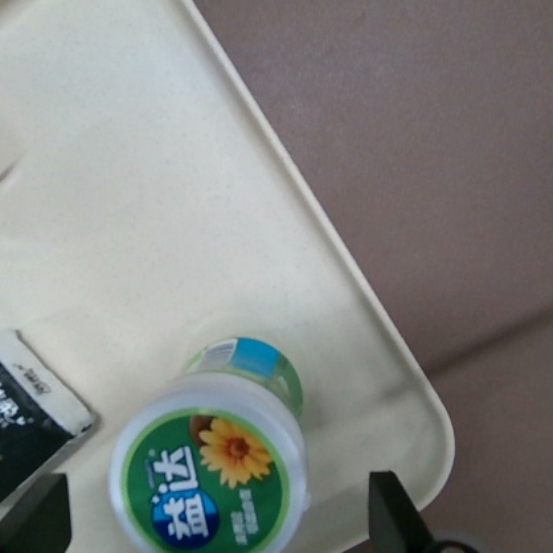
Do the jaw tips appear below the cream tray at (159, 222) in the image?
yes
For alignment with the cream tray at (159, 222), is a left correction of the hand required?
yes
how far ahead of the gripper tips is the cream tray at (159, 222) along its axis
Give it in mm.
67mm
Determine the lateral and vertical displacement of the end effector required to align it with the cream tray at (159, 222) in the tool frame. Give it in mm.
left by 31mm; up by 78mm
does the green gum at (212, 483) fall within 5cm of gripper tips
yes
